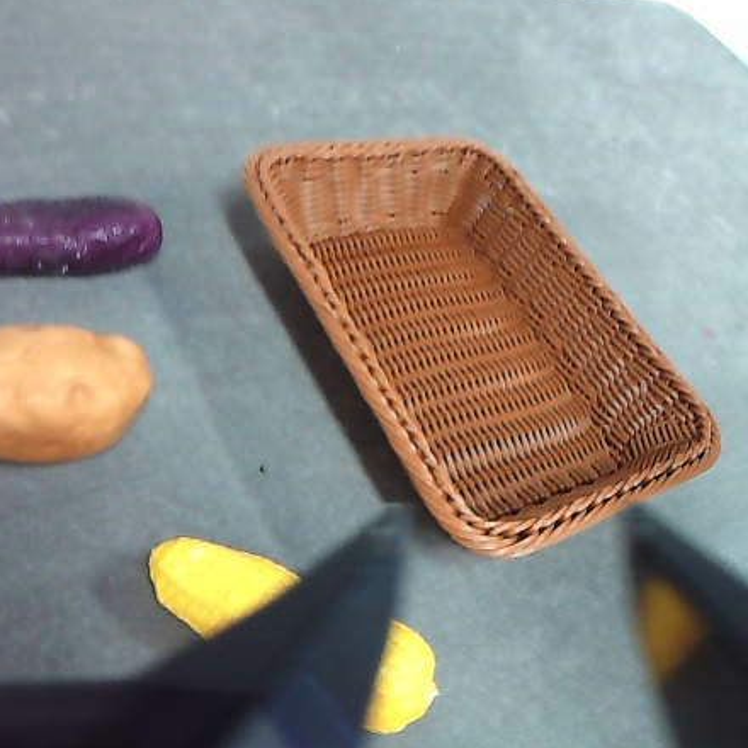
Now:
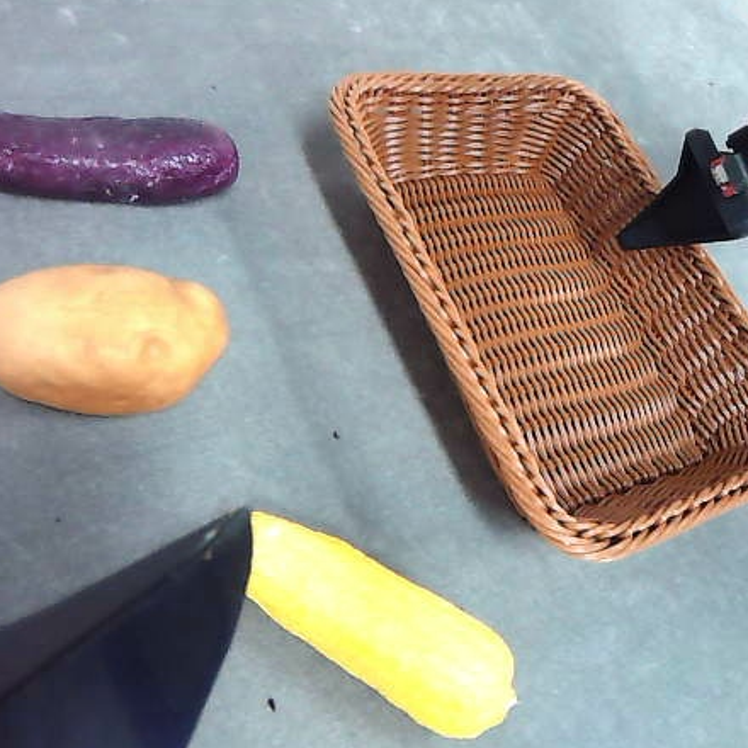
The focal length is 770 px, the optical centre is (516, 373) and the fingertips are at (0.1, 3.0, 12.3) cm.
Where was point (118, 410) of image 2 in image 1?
[50, 456]
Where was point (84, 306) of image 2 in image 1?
[13, 360]
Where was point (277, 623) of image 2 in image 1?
[200, 634]
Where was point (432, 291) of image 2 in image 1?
[342, 329]
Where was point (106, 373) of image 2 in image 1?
[35, 418]
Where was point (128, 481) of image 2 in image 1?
[62, 522]
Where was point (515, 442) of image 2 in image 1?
[424, 456]
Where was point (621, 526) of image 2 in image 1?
[527, 522]
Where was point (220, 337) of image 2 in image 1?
[143, 382]
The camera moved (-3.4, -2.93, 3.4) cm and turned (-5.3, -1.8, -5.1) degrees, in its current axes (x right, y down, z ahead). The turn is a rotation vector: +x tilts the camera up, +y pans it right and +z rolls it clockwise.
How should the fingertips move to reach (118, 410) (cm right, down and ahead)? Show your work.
Match in image 1: (50, 456)
Lens distortion: small
Without the rotation = (50, 456) rotated by (5.3, 1.8, 5.1) degrees = (82, 344)
Parallax in y = 344 - 410 = -66 px
Pixels from centre = 344 - 373 = -29 px
Depth = (focal length * move down - pixels from centre * move ahead) / parallax = (770 * (-2.93) - (-29) * 3.4) / (-66) = (-2256.1 - (-98.6)) / (-66) = -2157.5 / (-66) = 32.7 cm
Right of the camera = (x - centre x) * depth / focal length = (118 - 516) * 32.7 / 770 = -16.9 cm
Down from the camera = (y - centre y) * depth / focal length = (410 - 373) * 32.7 / 770 = 1.6 cm
From the fingertips = (right, down, depth) - fingertips = (-16.9, 1.6, 32.7) - (0.1, 3.0, 12.3) = (-17.0, -1.4, 20.4) cm
Would closing now pinch that exact spot? no
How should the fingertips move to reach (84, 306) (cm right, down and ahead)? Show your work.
Match in image 1: (13, 360)
Lens distortion: small
Without the rotation = (13, 360) rotated by (5.3, 1.8, 5.1) degrees = (49, 246)
Parallax in y = 246 - 306 = -60 px
Pixels from centre = 246 - 373 = -127 px
Depth = (focal length * move down - pixels from centre * move ahead) / parallax = (770 * (-2.93) - (-127) * 3.4) / (-60) = (-2256.1 - (-431.8)) / (-60) = -1824.3 / (-60) = 30.4 cm
Right of the camera = (x - centre x) * depth / focal length = (84 - 516) * 30.4 / 770 = -17.1 cm
Down from the camera = (y - centre y) * depth / focal length = (306 - 373) * 30.4 / 770 = -2.6 cm
From the fingertips = (right, down, depth) - fingertips = (-17.1, -2.6, 30.4) - (0.1, 3.0, 12.3) = (-17.2, -5.6, 18.1) cm
Would closing now pinch that exact spot? no
